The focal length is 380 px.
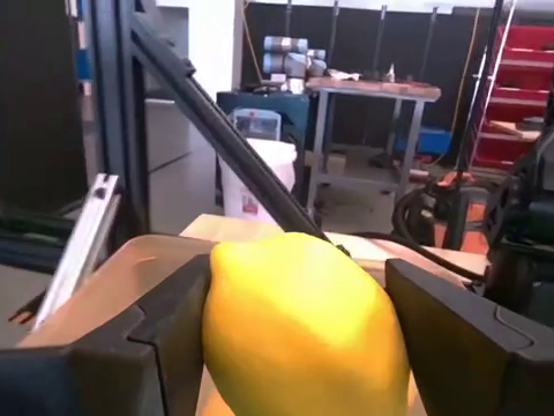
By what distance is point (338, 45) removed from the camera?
2.71 meters

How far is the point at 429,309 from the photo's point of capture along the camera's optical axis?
0.282 ft

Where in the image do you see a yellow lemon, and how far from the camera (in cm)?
[301, 318], 8.1 cm

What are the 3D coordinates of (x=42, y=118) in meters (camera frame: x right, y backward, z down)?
(-1.431, -2.220, -0.544)

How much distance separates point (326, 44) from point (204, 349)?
290.6 centimetres

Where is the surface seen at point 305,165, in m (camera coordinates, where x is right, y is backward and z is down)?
(0.159, -2.146, -0.240)

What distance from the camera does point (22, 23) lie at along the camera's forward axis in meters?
1.98

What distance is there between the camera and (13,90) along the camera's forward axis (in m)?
2.00

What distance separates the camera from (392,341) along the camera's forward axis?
0.09m

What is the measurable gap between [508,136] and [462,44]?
74.5 cm

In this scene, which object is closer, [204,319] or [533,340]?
[533,340]

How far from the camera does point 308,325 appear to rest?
0.265 feet

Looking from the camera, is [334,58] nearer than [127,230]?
No

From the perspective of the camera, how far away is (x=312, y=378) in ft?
0.26

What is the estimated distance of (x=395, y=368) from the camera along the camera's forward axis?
87 mm

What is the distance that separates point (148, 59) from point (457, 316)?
0.890 feet

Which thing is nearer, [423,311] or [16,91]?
[423,311]

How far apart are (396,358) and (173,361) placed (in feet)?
0.17
